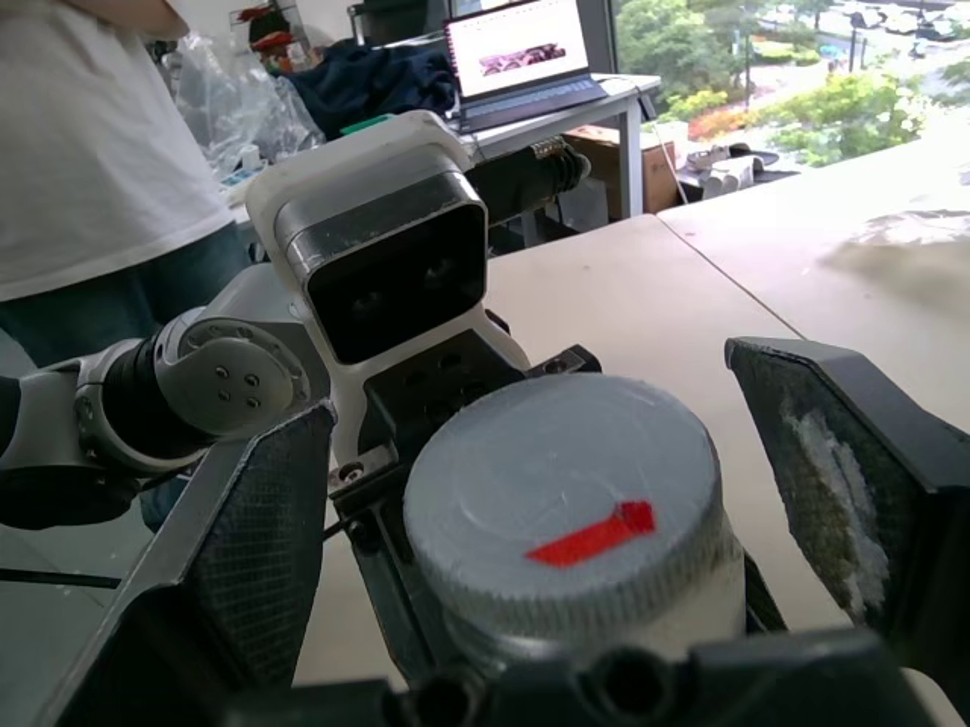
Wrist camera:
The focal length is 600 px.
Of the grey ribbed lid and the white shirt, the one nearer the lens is the grey ribbed lid.
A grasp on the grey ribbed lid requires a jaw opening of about 4.6 cm.
